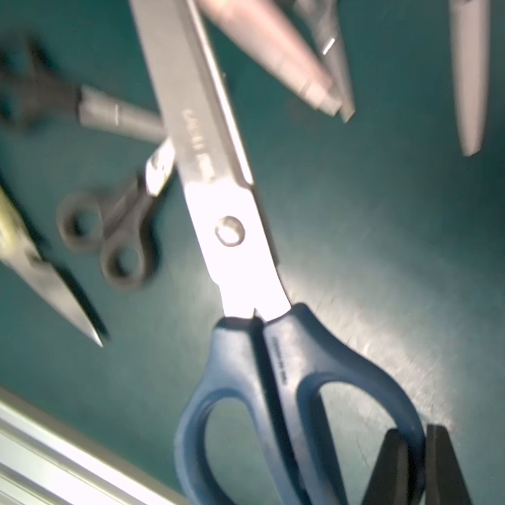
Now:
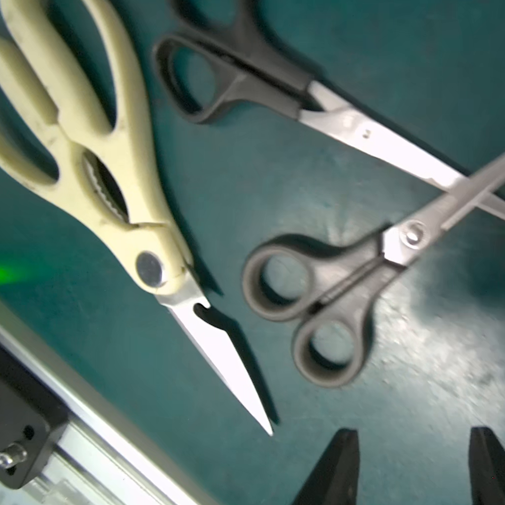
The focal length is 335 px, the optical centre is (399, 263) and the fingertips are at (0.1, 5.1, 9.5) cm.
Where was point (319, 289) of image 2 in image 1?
[107, 219]
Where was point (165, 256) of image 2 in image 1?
[1, 224]
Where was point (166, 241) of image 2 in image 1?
[1, 213]
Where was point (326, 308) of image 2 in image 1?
[114, 232]
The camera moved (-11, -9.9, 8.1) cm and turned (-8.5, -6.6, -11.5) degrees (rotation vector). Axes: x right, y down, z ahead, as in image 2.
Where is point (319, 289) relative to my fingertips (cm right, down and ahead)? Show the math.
Match in image 1: (107, 219)
Lens distortion: small
Without the rotation = (107, 219) rotated by (8.5, 6.6, 11.5) degrees = (177, 122)
Disparity in y = 122 − 289 = -167 px
Pixels from centre = 122 − 263 = -141 px
Depth = (focal length × move down − pixels from centre × move ahead) / disparity = (335 × (-9.9) − (-141) × 8.1) / (-167) = (-3316.5 − (-1142.1)) / (-167) = -2174.4 / (-167) = 13.0 cm
Right of the camera = (x − centre x) × depth / focal length = (319 − 399) × 13.0 / 335 = -3.1 cm
Down from the camera = (y − centre y) × depth / focal length = (289 − 263) × 13.0 / 335 = 1.0 cm
From the fingertips = (right, down, depth) − fingertips = (-3.1, 1.0, 13.0) − (0.1, 5.1, 9.5) = (-3.2, -4.1, 3.5) cm
Between the fingers? no
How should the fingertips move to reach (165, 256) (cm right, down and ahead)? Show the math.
Match in image 1: (1, 224)
Lens distortion: small
Without the rotation = (1, 224) rotated by (8.5, 6.6, 11.5) degrees = (87, 110)
Disparity in y = 110 − 256 = -146 px
Pixels from centre = 110 − 263 = -153 px
Depth = (focal length × move down − pixels from centre × move ahead) / disparity = (335 × (-9.9) − (-153) × 8.1) / (-146) = (-3316.5 − (-1239.3)) / (-146) = -2077.2 / (-146) = 14.2 cm
Right of the camera = (x − centre x) × depth / focal length = (165 − 399) × 14.2 / 335 = -9.9 cm
Down from the camera = (y − centre y) × depth / focal length = (256 − 263) × 14.2 / 335 = -0.3 cm
From the fingertips = (right, down, depth) − fingertips = (-9.9, -0.3, 14.2) − (0.1, 5.1, 9.5) = (-10.0, -5.4, 4.7) cm
Between the fingers? no
